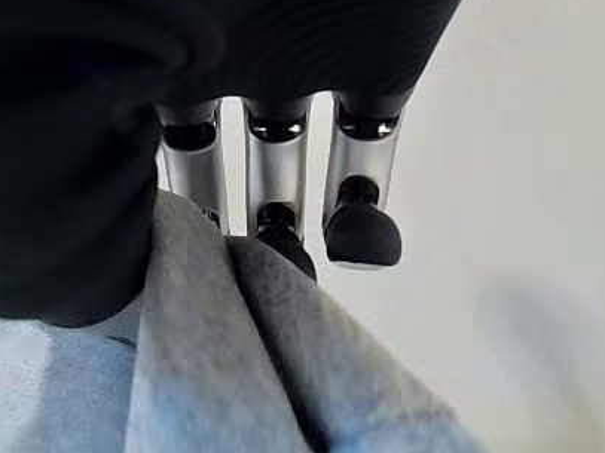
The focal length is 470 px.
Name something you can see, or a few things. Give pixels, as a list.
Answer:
- garment (208,434)

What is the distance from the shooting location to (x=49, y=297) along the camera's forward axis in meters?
0.086

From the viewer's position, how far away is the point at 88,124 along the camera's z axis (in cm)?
6.0

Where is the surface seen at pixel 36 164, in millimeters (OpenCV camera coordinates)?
(-34, -8, 59)

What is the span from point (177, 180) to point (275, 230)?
3.9 cm

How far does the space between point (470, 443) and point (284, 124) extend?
0.092m

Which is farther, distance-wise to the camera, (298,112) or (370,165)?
(370,165)

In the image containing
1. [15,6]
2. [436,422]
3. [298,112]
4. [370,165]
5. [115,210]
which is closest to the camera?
[15,6]

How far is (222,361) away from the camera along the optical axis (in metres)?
0.104

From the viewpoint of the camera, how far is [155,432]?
91 mm

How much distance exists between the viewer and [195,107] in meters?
0.117

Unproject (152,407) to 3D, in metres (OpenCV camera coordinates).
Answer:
(-0.031, 0.038, 0.093)

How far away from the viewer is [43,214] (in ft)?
0.220

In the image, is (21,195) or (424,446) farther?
(424,446)

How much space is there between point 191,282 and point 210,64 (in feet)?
0.174

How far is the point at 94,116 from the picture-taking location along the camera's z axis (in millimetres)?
60

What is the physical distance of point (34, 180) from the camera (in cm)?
6.1
